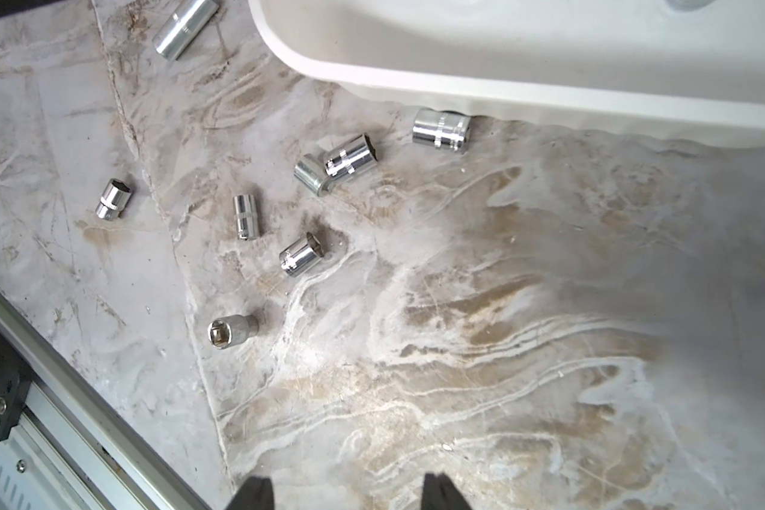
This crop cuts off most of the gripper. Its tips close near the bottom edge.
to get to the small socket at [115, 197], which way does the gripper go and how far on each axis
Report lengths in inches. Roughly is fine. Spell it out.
seven inches to the left, then zero inches up, then eight inches forward
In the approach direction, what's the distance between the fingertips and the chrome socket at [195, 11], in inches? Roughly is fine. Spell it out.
nine inches
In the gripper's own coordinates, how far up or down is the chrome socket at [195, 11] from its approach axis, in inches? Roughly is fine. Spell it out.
four inches up
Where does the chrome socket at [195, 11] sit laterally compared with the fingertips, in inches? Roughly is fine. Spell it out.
four inches to the left
